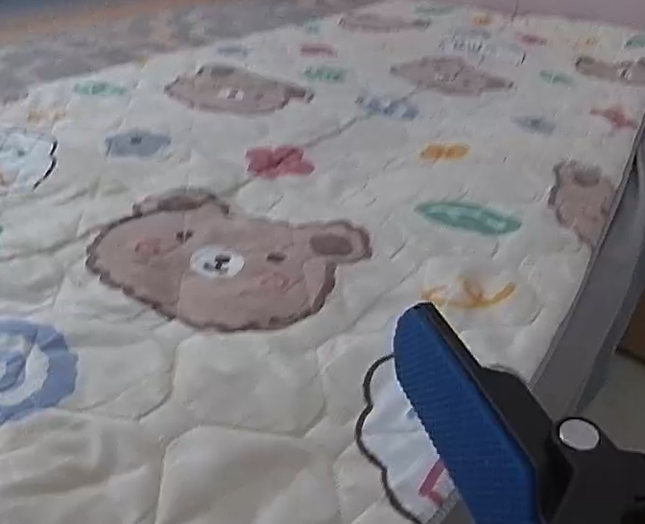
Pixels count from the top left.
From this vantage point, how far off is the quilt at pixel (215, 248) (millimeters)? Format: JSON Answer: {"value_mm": 508}
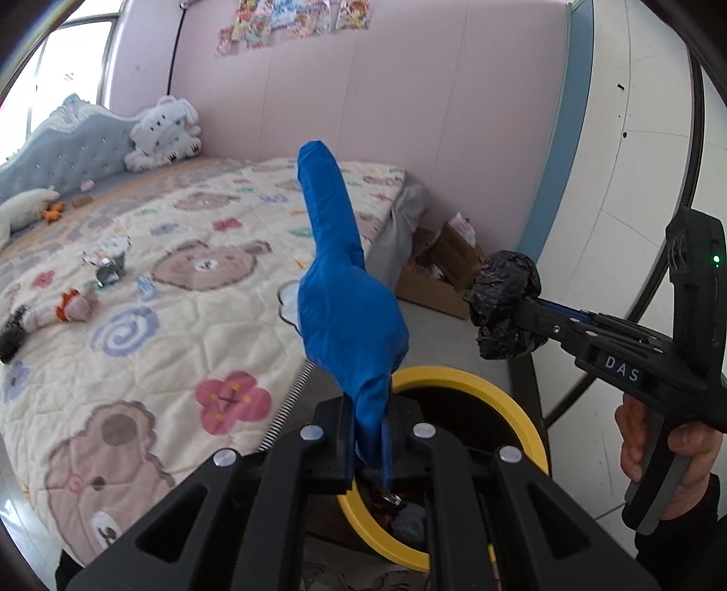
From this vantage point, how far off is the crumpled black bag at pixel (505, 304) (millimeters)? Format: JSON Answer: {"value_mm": 178}
